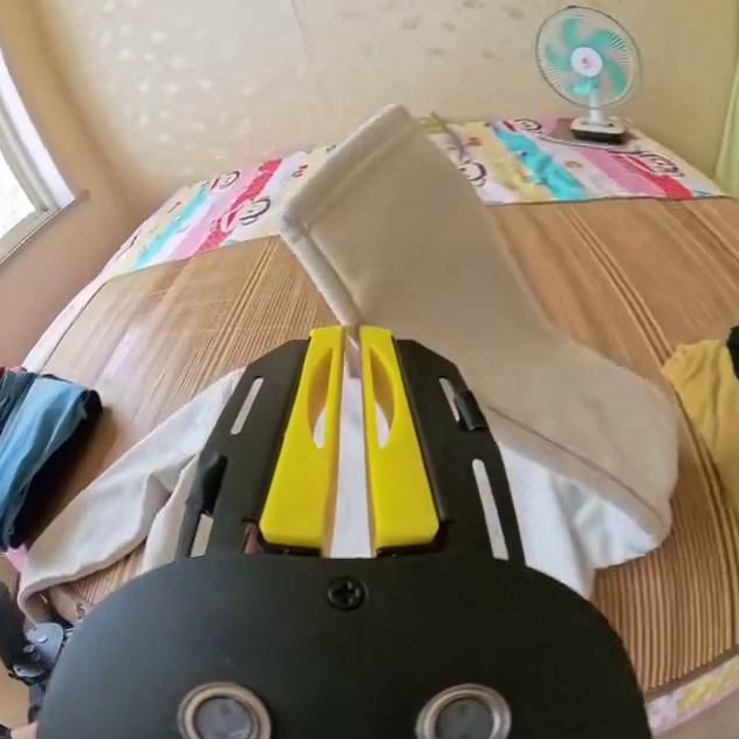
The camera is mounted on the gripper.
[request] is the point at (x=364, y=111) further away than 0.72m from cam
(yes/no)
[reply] Yes.
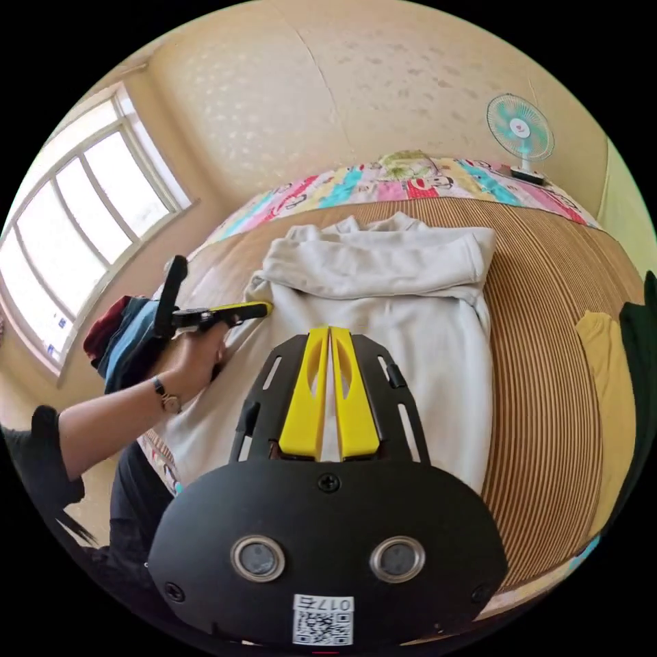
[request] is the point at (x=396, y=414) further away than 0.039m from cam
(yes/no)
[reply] Yes.
